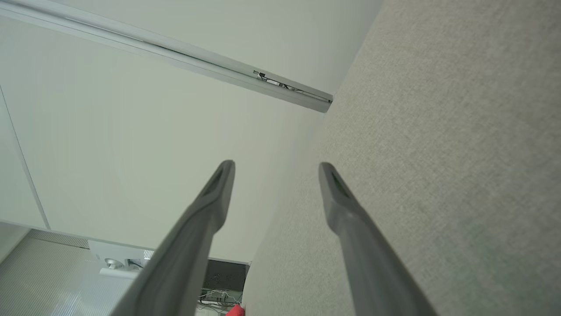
Operator: Depth of the spot at (165, 160) from the viewer?
a. 382 millimeters
b. 812 millimeters
c. 557 millimeters
Robot: b. 812 millimeters
Operator: Which has more distance from the camera: the spot at (75, 89) or the spot at (239, 255)?
a. the spot at (239, 255)
b. the spot at (75, 89)
Robot: a. the spot at (239, 255)
Operator: Give me the direct distance from the spot at (165, 160) to the spot at (516, 222).
a. 528 millimeters
b. 1531 millimeters
c. 899 millimeters
Robot: c. 899 millimeters
Operator: how far apart the spot at (234, 95) and the spot at (239, 255)
a. 309 millimeters
b. 534 millimeters
c. 923 millimeters
d. 1596 millimeters
Robot: c. 923 millimeters
Operator: Straight-line distance, the spot at (75, 89) to the spot at (175, 193)?
a. 827 millimeters
b. 2320 millimeters
c. 494 millimeters
d. 1385 millimeters
Robot: c. 494 millimeters
Operator: What's the camera depth reading for the spot at (234, 95)?
a. 676 millimeters
b. 339 millimeters
Robot: a. 676 millimeters
Operator: Check if the spot at (175, 193) is closer to camera than the spot at (516, 222).
a. Yes
b. No
Robot: b. No
